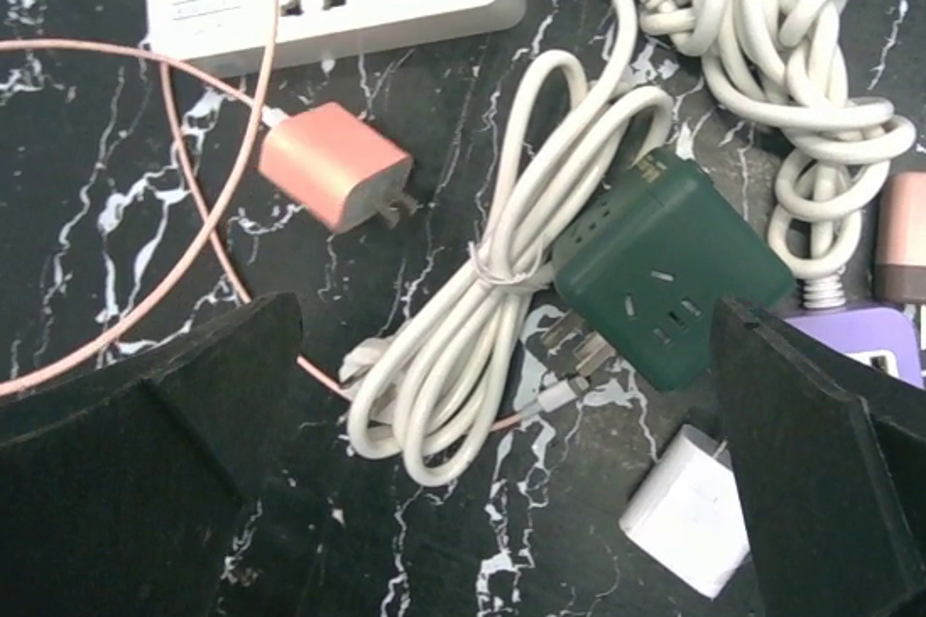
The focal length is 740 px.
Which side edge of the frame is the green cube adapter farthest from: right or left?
left
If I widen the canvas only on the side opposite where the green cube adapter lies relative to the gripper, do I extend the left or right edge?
left
